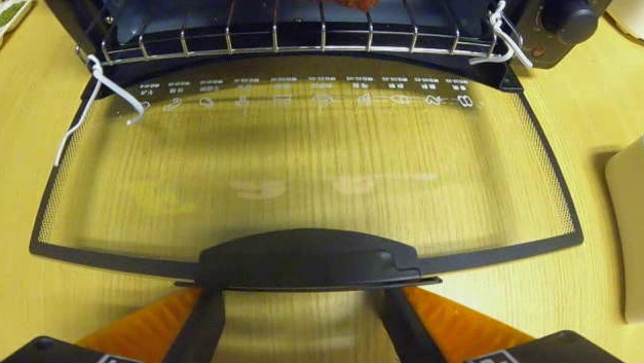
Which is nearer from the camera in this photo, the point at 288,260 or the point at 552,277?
the point at 288,260

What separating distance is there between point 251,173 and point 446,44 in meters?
0.133

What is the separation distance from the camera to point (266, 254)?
11.9 cm

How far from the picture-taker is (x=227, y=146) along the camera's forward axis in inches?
6.94

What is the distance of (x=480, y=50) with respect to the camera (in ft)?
0.533

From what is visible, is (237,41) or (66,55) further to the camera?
(66,55)

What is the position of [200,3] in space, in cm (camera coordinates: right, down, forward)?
(-8.5, -14.2, 19.4)

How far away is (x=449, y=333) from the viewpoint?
9.8cm

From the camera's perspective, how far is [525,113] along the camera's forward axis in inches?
7.54

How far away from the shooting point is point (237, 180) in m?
0.170

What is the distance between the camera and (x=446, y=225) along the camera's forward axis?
0.535 feet

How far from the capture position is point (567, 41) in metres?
0.148

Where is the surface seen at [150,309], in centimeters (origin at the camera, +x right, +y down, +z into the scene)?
(-6.7, 6.0, 11.2)

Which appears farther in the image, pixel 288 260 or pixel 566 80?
pixel 566 80

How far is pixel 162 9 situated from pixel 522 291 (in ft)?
1.005

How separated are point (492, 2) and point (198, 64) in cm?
18.2

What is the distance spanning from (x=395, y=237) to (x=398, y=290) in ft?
0.111

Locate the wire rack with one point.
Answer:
(292,39)
